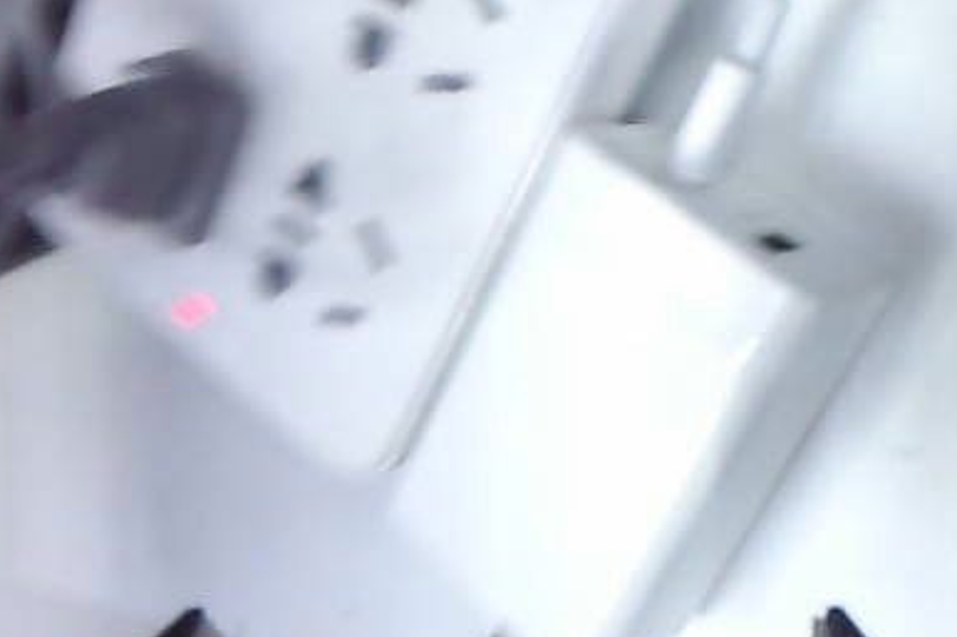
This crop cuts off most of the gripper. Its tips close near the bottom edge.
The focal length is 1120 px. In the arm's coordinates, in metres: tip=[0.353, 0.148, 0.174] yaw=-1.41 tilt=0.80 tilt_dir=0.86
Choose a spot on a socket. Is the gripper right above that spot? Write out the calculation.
Socket: at (348, 95)
Spot straight below the gripper: (877, 466)
Gap right in the picture ≈ -0.070 m
Gap up in the picture ≈ 0.053 m
Picture right, in the arm's axes = (cos(yaw), sin(yaw)) = (cos(-1.41), sin(-1.41)) = (0.160, -0.987)
Picture up, in the arm's axes = (-sin(yaw), cos(yaw)) = (0.987, 0.160)
Move = gap right · picture right + gap up · picture up = -0.070 · (0.160, -0.987) + 0.053 · (0.987, 0.160) = (0.041, 0.078) m
Target = tip + move = (0.353, 0.148) + (0.041, 0.078) = (0.394, 0.226) m
Length of the move = √(0.041² + 0.078²) = 0.088 m
Lined up (within 0.02 m)? 0.088 ≥ 0.02, so no
